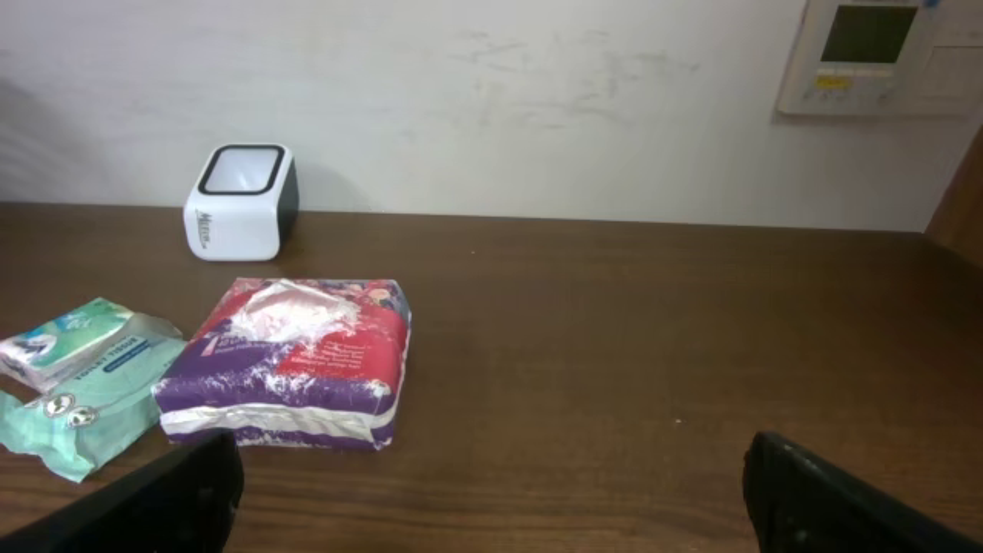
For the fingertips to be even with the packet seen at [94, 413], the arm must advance 0.144 meters.
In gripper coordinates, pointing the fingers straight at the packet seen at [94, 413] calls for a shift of 0.220 meters to the left and 0.114 meters down.
